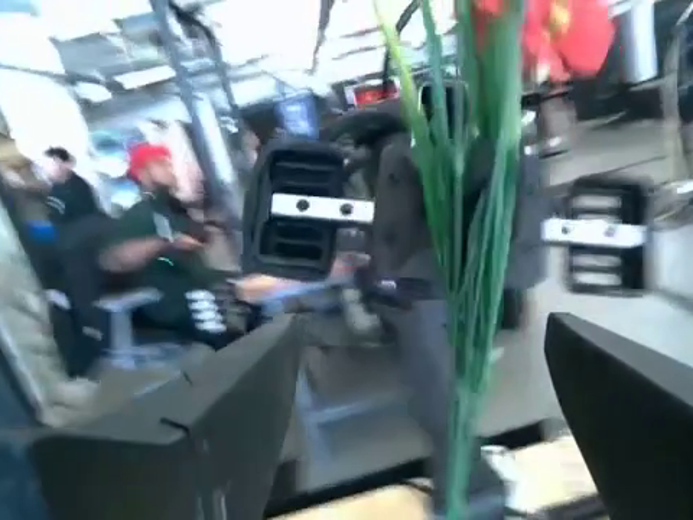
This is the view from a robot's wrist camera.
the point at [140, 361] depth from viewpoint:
8 feet.
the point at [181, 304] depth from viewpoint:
7 feet.
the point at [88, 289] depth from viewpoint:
8 feet.
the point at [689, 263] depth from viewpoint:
9 feet.
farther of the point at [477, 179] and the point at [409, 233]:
The point at [409, 233].
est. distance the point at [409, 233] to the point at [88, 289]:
8 feet.
